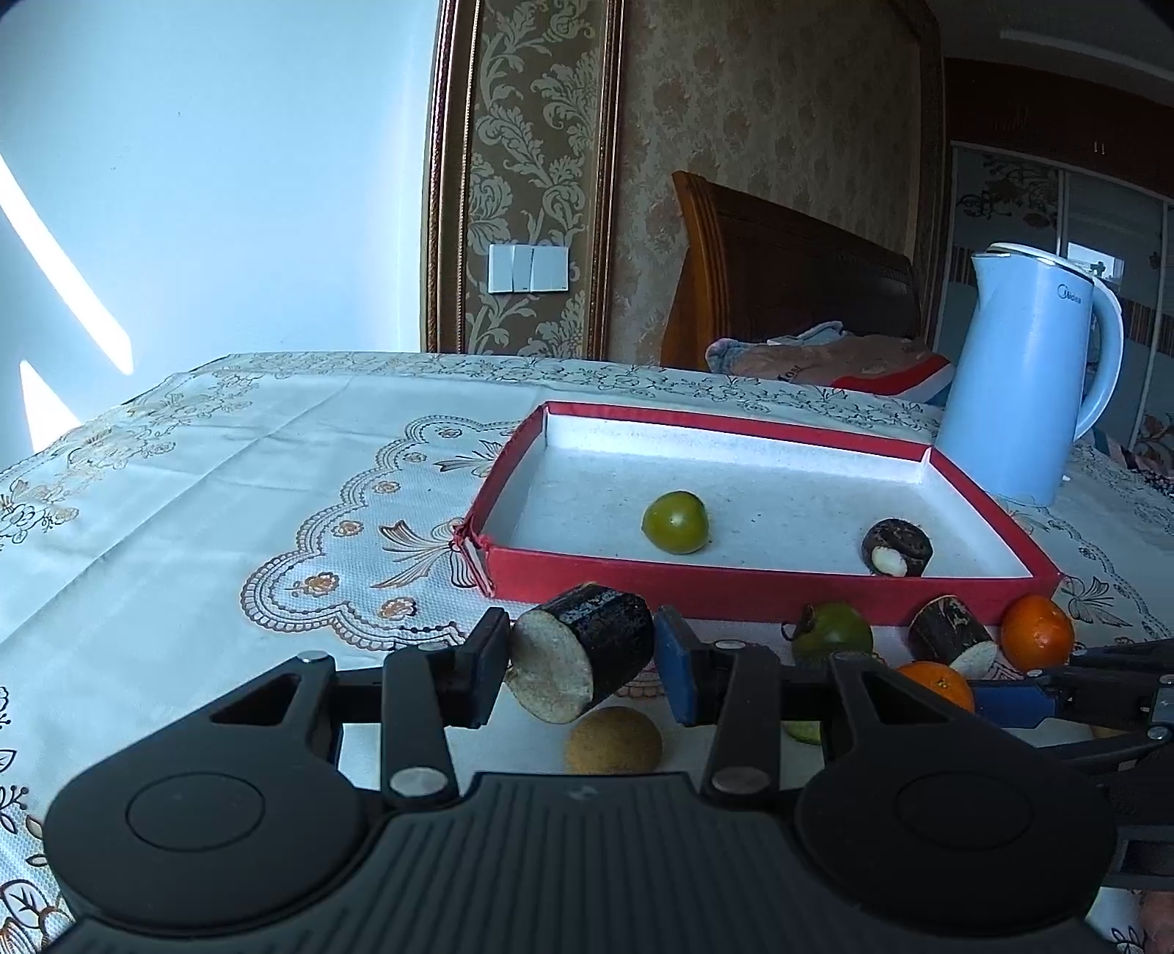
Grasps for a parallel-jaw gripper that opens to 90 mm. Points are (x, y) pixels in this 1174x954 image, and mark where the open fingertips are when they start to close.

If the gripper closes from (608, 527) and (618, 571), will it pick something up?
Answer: No

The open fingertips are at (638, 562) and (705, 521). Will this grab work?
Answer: Yes

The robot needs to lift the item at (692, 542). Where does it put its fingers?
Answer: [[622, 535], [722, 547]]

